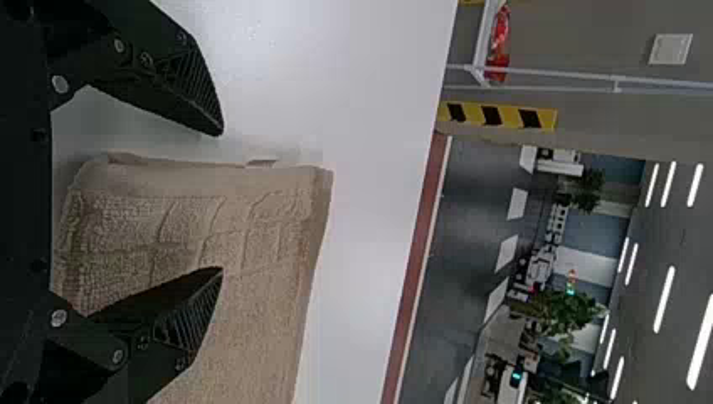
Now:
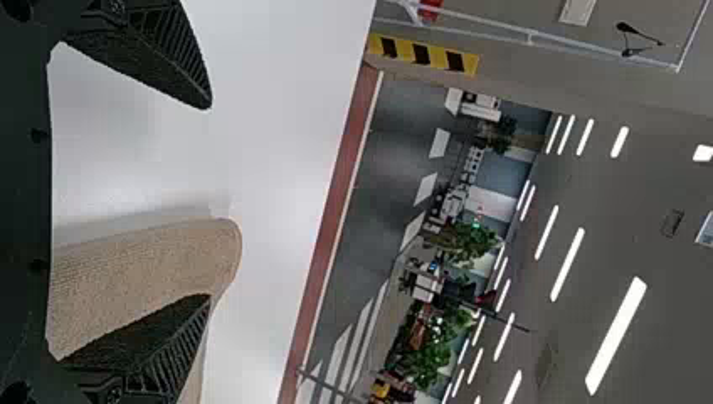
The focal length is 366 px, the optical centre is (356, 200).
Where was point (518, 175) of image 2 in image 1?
[614, 233]
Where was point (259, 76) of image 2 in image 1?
[317, 154]
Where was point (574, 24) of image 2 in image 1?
[668, 64]
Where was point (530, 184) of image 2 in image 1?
[631, 242]
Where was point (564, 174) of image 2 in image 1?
[673, 228]
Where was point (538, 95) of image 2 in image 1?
[634, 144]
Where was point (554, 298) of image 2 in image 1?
[692, 385]
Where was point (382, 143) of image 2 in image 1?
[455, 208]
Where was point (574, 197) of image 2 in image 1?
[692, 255]
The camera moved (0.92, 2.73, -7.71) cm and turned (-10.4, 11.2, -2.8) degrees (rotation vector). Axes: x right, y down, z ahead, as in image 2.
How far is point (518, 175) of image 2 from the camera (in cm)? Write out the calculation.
Match in image 1: (614, 233)
Lens distortion: small
Without the rotation = (614, 233) rotated by (10.4, -11.2, 2.8) degrees = (518, 176)
Parallax in y = 176 - 175 = 1 px, too small to triangulate
Estimated depth ≈ 1315.5 cm
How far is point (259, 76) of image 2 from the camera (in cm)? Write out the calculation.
Match in image 1: (317, 154)
Lens distortion: small
Without the rotation = (317, 154) rotated by (10.4, -11.2, 2.8) degrees = (243, 77)
Parallax in x = 243 - 259 = -16 px
Pixels from centre = 243 - 356 = -113 px
Depth = (focal length · move right - pixels from centre · move ahead) / parallax = (366 · 0.92 - (-113) · (-7.71)) / (-16) = (336.72 - 871.23) / (-16) = -534.51 / (-16) = 33.4 cm
